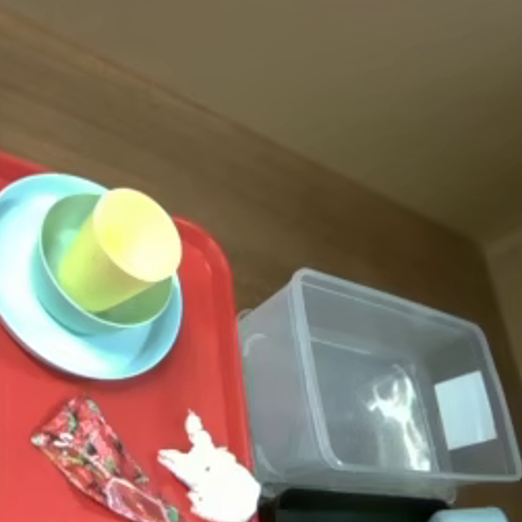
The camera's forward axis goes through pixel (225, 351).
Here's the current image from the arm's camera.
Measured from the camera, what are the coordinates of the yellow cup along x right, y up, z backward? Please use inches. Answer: [-2.8, 2.7, -18.9]
